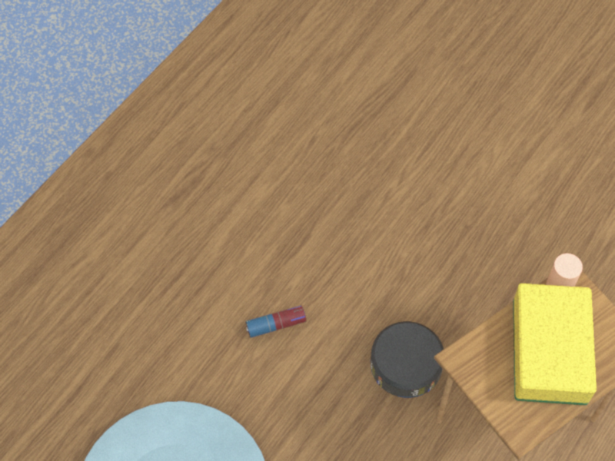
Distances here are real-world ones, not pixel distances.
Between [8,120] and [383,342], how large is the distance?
4.752ft

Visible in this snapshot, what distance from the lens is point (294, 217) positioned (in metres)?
1.394

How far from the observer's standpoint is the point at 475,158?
4.698 ft

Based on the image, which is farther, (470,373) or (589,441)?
(589,441)

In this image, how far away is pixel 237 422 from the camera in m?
1.249

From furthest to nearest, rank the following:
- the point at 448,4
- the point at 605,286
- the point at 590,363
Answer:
1. the point at 448,4
2. the point at 605,286
3. the point at 590,363

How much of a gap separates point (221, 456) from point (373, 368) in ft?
0.656

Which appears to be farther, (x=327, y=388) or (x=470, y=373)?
(x=327, y=388)

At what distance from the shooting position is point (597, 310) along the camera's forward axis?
3.637 ft

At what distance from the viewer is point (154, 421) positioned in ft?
4.119

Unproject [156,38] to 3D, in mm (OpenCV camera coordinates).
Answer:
(-350, -445, 2554)

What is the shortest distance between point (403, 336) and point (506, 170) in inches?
11.31

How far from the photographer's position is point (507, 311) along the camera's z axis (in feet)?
3.640

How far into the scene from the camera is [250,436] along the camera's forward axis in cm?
124.1

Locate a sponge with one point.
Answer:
(553, 344)

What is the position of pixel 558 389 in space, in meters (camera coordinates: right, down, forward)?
(0.235, 0.149, 1.030)

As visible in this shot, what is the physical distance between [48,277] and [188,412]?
10.13 inches

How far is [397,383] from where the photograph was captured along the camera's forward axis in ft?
4.104

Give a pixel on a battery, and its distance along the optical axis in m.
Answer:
[276,321], 1.305 m
